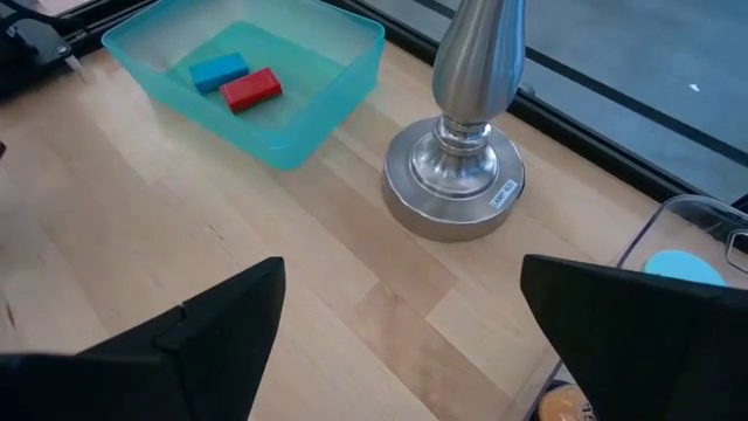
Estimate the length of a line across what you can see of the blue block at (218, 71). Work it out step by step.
Actual span ≈ 6.3 cm
Endpoints: (193, 81), (244, 62)
Span in the image = √((244 - 193)² + (81 - 62)²) = 54 px
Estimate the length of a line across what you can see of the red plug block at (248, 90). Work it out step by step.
Actual span ≈ 6.1 cm
Endpoints: (225, 100), (276, 79)
Span in the image = √((276 - 225)² + (100 - 79)²) = 55 px
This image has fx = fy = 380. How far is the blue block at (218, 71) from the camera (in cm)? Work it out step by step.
Depth = focal length · actual span / span in the image = 380 · 6.3 / 54 = 44.3 cm
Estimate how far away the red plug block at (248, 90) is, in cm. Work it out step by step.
Depth = focal length · actual span / span in the image = 380 · 6.1 / 55 = 42.1 cm
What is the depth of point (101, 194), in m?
0.38
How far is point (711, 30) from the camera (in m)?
1.84
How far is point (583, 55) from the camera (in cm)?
175.8
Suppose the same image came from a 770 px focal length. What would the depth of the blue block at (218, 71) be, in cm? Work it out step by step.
Depth = focal length · actual span / span in the image = 770 · 6.3 / 54 = 89.8 cm
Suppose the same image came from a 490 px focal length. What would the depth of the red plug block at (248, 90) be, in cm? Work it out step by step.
Depth = focal length · actual span / span in the image = 490 · 6.1 / 55 = 54.3 cm
